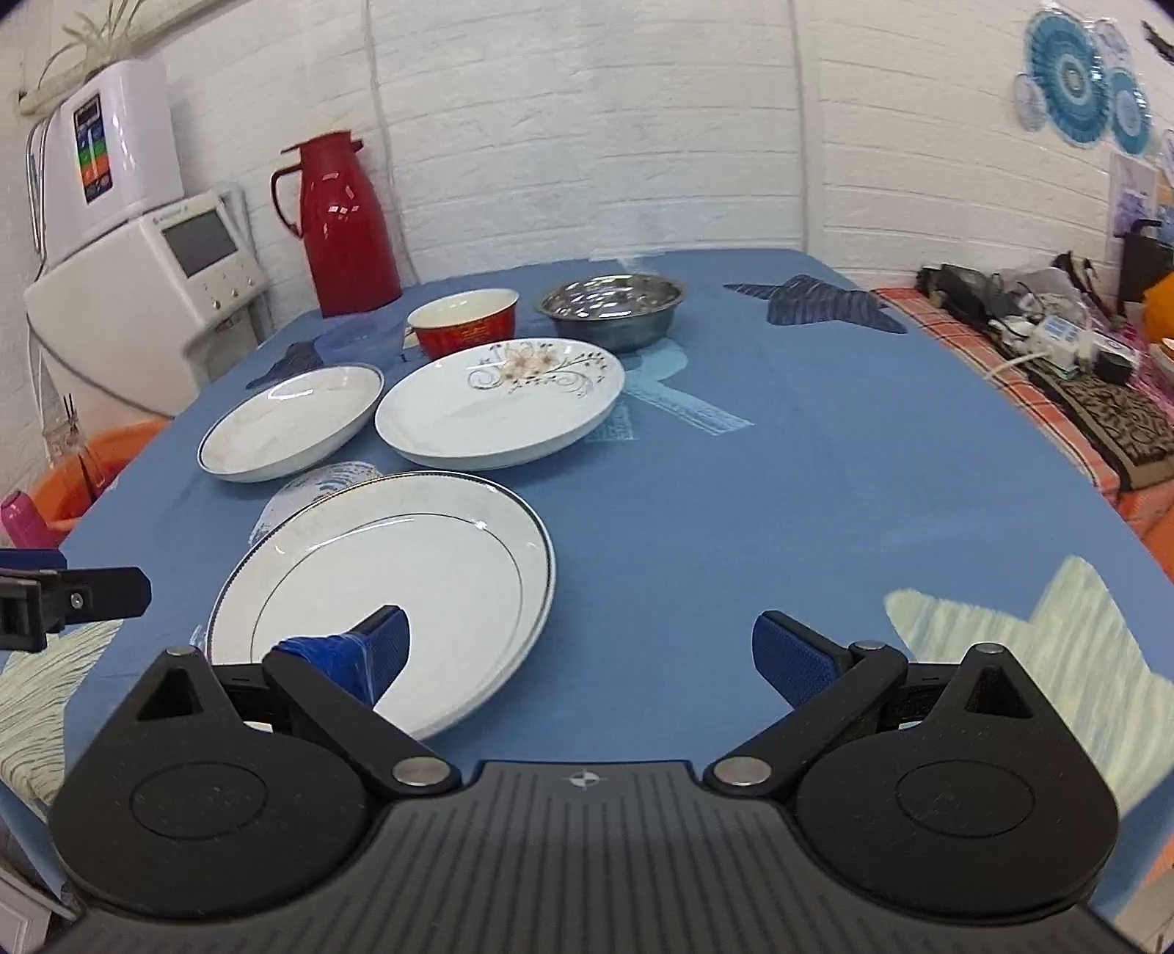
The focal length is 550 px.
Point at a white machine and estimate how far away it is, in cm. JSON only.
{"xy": [144, 312], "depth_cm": 61.4}
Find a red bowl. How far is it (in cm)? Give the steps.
Pixel: (454, 332)
Edges: (416, 334), (515, 306)
Size in the image = sqrt((515 - 416)^2 + (334 - 306)^2) = 103 px
Actual size ≈ 9.2 cm
Distance = focal length * actual size / size in the image = 550 * 9.2 / 103 = 49.1 cm
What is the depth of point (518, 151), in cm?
74.7
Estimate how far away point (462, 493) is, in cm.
29.2
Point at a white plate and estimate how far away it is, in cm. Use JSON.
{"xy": [450, 548], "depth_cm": 27.8}
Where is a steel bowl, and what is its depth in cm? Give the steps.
Pixel: (605, 323)
Edges: (548, 316), (674, 311)
Size in the image = sqrt((674 - 548)^2 + (316 - 311)^2) = 126 px
Actual size ≈ 11.0 cm
Distance = focal length * actual size / size in the image = 550 * 11.0 / 126 = 48.0 cm
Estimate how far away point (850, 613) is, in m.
0.225
